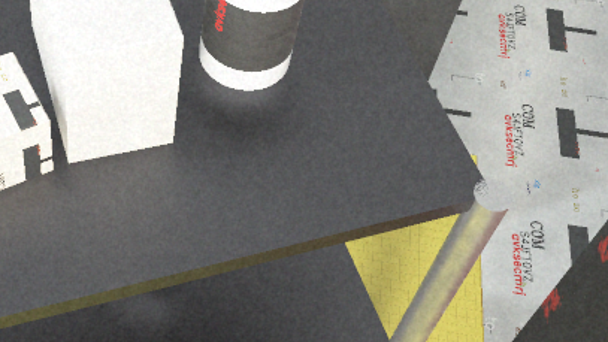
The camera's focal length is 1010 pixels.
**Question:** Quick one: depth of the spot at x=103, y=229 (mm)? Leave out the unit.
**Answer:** 461

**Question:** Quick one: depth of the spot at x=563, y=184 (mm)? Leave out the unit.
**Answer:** 1989

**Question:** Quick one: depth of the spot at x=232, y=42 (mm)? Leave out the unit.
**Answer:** 491

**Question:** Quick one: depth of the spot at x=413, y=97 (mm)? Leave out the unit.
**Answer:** 534

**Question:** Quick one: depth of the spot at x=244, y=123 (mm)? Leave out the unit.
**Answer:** 507

